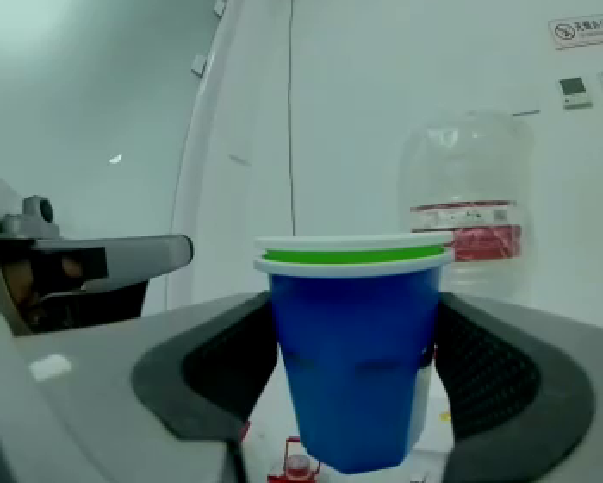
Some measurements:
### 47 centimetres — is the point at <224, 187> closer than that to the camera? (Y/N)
N

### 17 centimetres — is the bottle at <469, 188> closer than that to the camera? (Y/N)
N

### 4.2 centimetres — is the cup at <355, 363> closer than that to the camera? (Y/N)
N

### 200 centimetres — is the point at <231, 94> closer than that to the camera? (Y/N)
Y

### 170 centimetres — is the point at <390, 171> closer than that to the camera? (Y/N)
Y

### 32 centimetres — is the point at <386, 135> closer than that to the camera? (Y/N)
N

